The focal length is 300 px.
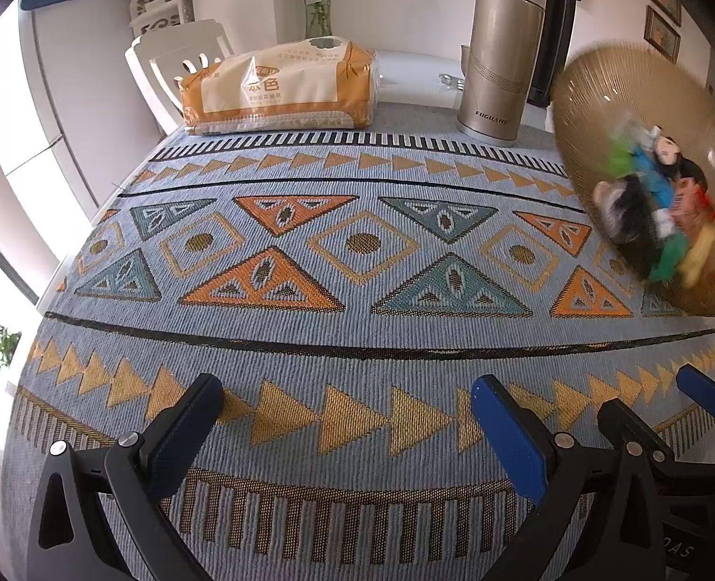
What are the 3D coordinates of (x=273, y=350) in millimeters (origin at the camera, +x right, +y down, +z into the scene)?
(-36, 26, 121)

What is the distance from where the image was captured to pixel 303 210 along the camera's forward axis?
0.175 metres

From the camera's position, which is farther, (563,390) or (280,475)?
(563,390)

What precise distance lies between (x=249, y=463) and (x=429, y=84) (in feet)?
1.811

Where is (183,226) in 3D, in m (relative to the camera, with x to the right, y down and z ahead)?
(-0.115, -0.043, 0.167)

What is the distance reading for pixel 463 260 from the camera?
156 mm

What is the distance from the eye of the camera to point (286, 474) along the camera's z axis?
9.1cm

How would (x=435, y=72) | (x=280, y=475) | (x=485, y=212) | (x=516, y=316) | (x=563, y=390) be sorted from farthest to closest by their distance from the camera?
(x=435, y=72)
(x=485, y=212)
(x=516, y=316)
(x=563, y=390)
(x=280, y=475)

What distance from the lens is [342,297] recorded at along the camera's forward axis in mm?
139

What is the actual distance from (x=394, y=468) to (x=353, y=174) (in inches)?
7.32

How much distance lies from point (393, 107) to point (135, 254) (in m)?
0.309

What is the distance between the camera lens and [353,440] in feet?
0.327

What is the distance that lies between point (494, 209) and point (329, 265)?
12.6cm

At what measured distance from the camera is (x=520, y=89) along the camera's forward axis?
204 millimetres

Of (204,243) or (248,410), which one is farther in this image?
(204,243)

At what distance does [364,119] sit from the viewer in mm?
233

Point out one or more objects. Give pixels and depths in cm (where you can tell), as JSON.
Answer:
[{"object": "tilted amber glass bowl", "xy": [601, 115]}, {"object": "glass vase", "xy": [319, 6]}, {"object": "patterned tablecloth", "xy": [347, 269], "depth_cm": 14.8}, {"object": "steel thermos", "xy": [496, 68], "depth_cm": 19.3}, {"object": "white chair", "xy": [175, 63]}]

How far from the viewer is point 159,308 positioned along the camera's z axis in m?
0.130
